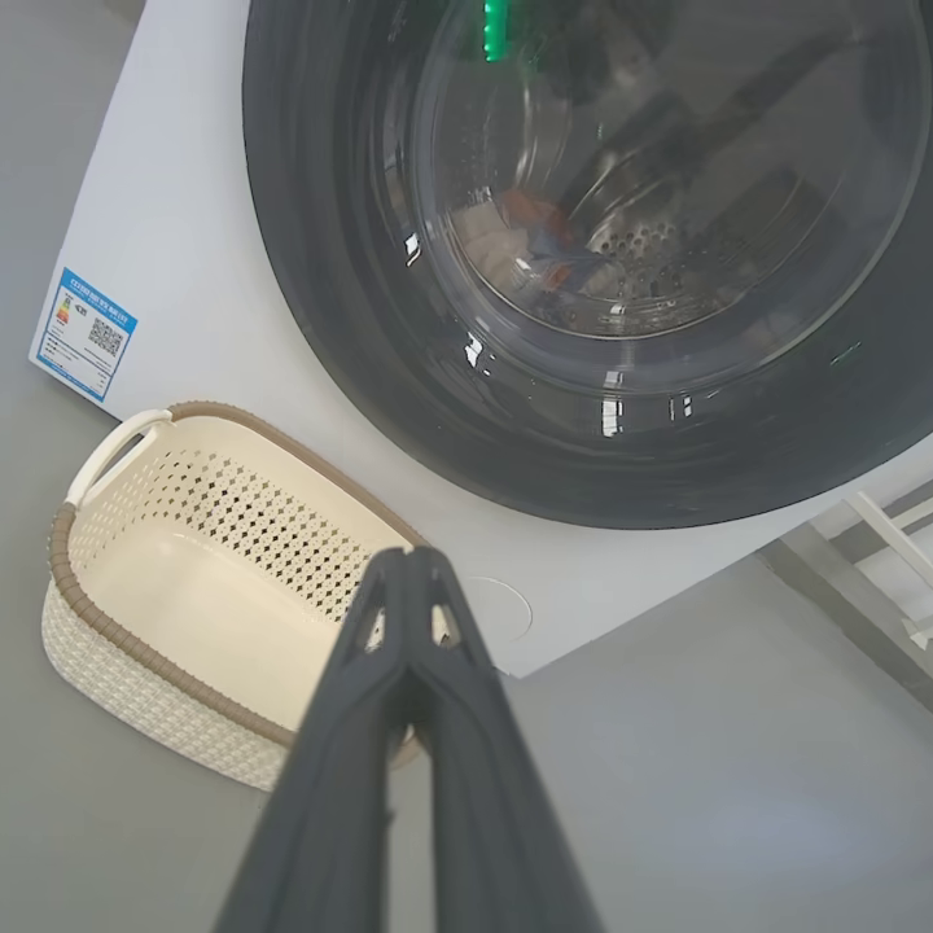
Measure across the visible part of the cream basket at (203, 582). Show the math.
Physical size ≈ 23.5 cm
Edge pixels: (120, 717), (292, 440)
Size in the image = √((292 - 120)² + (717 - 440)²) = 326 px
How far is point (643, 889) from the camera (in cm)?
63.8
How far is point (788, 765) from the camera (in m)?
0.960
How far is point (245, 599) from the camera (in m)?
0.568
